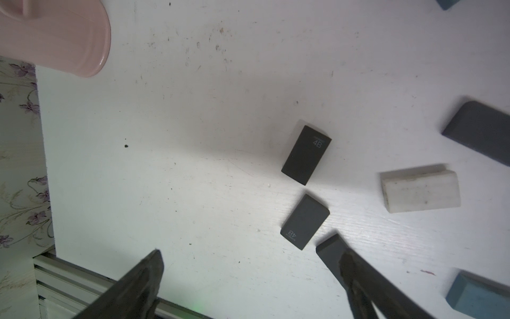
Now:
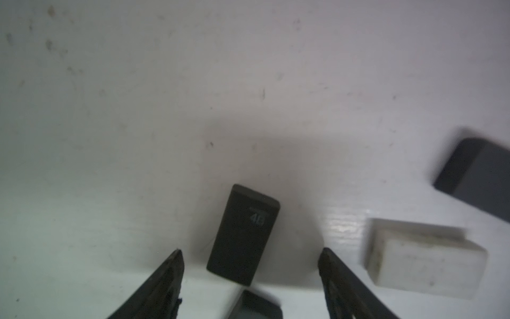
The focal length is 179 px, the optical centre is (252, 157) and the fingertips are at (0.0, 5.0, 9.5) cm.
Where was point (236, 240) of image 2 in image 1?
[302, 154]
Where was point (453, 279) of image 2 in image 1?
[439, 198]
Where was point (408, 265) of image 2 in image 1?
[405, 194]
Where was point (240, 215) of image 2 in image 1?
[307, 140]
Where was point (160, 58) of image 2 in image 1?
[274, 54]
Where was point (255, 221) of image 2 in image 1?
[315, 144]
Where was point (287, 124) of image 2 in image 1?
[344, 91]
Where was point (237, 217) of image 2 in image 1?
[305, 140]
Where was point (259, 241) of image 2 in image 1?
[316, 157]
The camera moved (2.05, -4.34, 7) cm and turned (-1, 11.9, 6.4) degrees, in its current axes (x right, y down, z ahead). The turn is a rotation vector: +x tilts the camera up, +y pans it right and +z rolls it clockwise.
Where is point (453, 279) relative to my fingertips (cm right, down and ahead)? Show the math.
In image 1: (439, 198)
Lens distortion: small
With the camera's turn undone = (439, 198) rotated by (1, -11.9, -6.4) degrees = (377, 173)
Disparity in y = 173 - 279 = -106 px
Pixels from centre = 173 - 157 = 16 px
Depth = (focal length * move down - pixels from centre * move ahead) / disparity = (179 * (-4.34) - 16 * 7) / (-106) = (-776.86 - 112) / (-106) = -888.86 / (-106) = 8.4 cm
Right of the camera ~ 9.5 cm
Down from the camera ~ 5.4 cm
Offset = (right, down, depth) - fingertips = (9.5, 5.4, 8.4) - (0.0, 5.0, 9.5) = (9.5, 0.4, -1.1) cm
Is that point where the fingertips would close? no
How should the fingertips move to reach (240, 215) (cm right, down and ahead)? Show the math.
In image 1: (307, 140)
Lens distortion: small
With the camera's turn undone = (307, 140) rotated by (1, -11.9, -6.4) degrees = (266, 134)
Disparity in y = 134 - 215 = -81 px
Pixels from centre = 134 - 157 = -23 px
Depth = (focal length * move down - pixels from centre * move ahead) / disparity = (179 * (-4.34) - (-23) * 7) / (-81) = (-776.86 - (-161)) / (-81) = -615.86 / (-81) = 7.6 cm
Right of the camera ~ -0.5 cm
Down from the camera ~ 2.3 cm
Offset = (right, down, depth) - fingertips = (-0.5, 2.3, 7.6) - (0.0, 5.0, 9.5) = (-0.5, -2.7, -1.9) cm
Is that point where the fingertips would close? no
